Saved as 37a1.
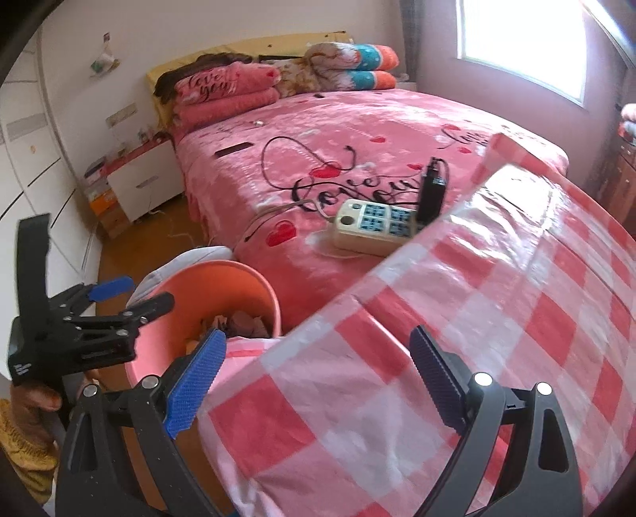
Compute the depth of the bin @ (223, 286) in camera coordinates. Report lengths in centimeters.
34.3

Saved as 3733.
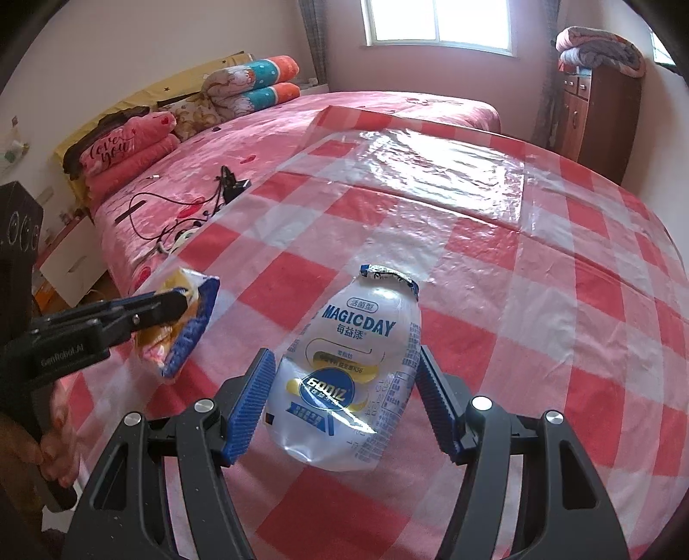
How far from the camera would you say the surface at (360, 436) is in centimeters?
8.5

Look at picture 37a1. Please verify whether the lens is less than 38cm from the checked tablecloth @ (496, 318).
yes

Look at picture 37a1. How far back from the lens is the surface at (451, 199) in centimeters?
42.1

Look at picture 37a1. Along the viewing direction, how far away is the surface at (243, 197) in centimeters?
50.3

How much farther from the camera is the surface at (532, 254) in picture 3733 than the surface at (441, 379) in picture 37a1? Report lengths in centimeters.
9.6

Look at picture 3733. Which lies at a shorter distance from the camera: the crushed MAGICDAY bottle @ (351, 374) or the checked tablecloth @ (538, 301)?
crushed MAGICDAY bottle

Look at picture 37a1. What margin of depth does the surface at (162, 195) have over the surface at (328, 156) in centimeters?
77.0

